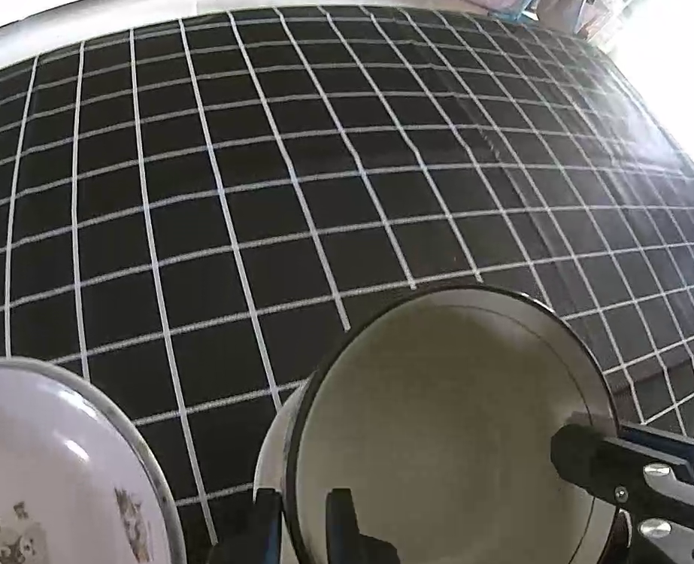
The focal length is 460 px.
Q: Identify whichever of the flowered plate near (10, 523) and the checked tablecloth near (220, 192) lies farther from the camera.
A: The checked tablecloth.
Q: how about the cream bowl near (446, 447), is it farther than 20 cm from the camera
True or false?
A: False.
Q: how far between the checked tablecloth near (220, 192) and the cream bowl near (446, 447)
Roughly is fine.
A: 24 cm.
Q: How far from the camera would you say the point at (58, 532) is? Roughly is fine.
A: 17 cm.
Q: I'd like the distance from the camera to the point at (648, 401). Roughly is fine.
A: 30 cm.
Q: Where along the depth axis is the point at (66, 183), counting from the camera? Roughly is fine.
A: 29 cm.
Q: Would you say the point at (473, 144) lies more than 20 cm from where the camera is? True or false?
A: True.
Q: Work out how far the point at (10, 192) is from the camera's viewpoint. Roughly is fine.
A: 28 cm.
